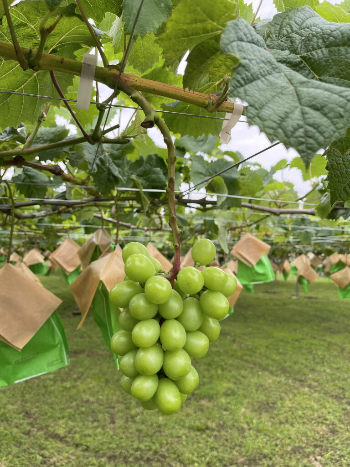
As far as I can tell, the bunch of green grapes is 476 millimetres from the camera.
As far as I can tell, the grape stem seen at (171, 166) is 435 millimetres from the camera.
As far as I can tell, the green plastic bag seen at (105, 316) is 817 millimetres from the camera.
